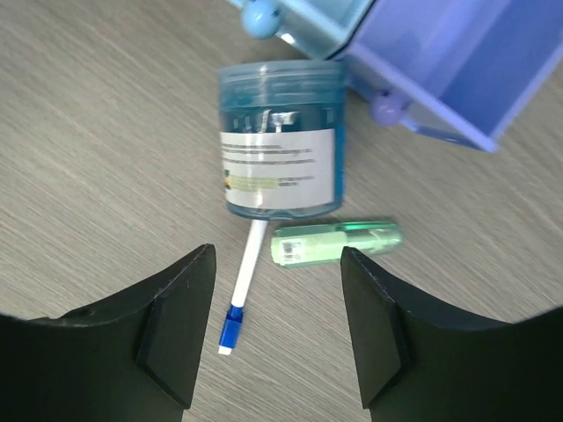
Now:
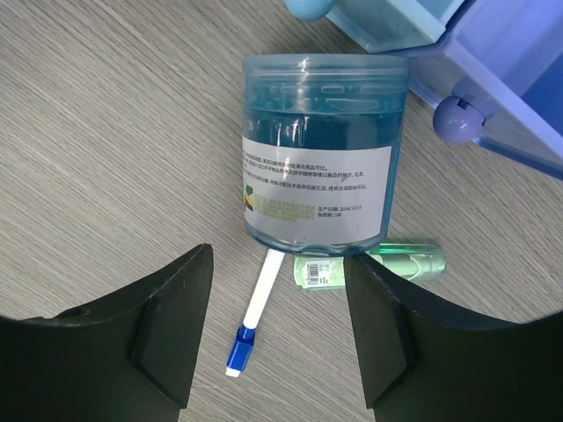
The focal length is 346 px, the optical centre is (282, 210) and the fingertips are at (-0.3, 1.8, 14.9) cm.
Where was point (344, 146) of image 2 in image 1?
[295, 129]
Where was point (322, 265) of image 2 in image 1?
[295, 243]
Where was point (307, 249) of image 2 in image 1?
[274, 215]
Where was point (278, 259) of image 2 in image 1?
[257, 242]
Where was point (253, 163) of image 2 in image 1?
[228, 149]
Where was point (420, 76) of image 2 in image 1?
[355, 77]
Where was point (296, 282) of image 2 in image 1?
[275, 261]
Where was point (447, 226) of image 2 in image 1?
[400, 204]
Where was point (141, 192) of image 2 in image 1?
[138, 189]
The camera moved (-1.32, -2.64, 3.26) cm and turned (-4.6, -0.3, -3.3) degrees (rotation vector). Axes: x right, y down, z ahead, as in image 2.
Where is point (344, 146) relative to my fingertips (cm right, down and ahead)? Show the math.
Match in image 1: (295, 129)
Lens distortion: small
With the camera's turn undone = (295, 129) rotated by (4.6, 0.3, 3.3) degrees = (303, 100)
Disparity in y = 100 - 146 = -46 px
Pixels from centre = 100 - 210 = -110 px
Depth = (focal length * move down - pixels from centre * move ahead) / disparity = (346 * (-2.64) - (-110) * 3.26) / (-46) = (-913.44 - (-358.6)) / (-46) = -554.84 / (-46) = 12.1 cm
Right of the camera = (x - centre x) * depth / focal length = (344 - 282) * 12.1 / 346 = 2.2 cm
Down from the camera = (y - centre y) * depth / focal length = (146 - 210) * 12.1 / 346 = -2.2 cm
Offset = (right, down, depth) - fingertips = (2.2, -2.2, 12.1) - (-0.3, 1.8, 14.9) = (2.5, -4.0, -2.8) cm
Between the fingers? no
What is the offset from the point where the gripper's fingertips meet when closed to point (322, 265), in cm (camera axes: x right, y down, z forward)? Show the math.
Match in image 1: (295, 243)
Lens distortion: small
With the camera's turn undone = (295, 243) rotated by (4.6, 0.3, 3.3) degrees = (296, 216)
Disparity in y = 216 - 265 = -49 px
Pixels from centre = 216 - 210 = 6 px
Depth = (focal length * move down - pixels from centre * move ahead) / disparity = (346 * (-2.64) - 6 * 3.26) / (-49) = (-913.44 - 19.56) / (-49) = -933 / (-49) = 19.0 cm
Right of the camera = (x - centre x) * depth / focal length = (322 - 282) * 19.0 / 346 = 2.2 cm
Down from the camera = (y - centre y) * depth / focal length = (265 - 210) * 19.0 / 346 = 3.0 cm
Offset = (right, down, depth) - fingertips = (2.2, 3.0, 19.0) - (-0.3, 1.8, 14.9) = (2.5, 1.2, 4.1) cm
Between the fingers? no
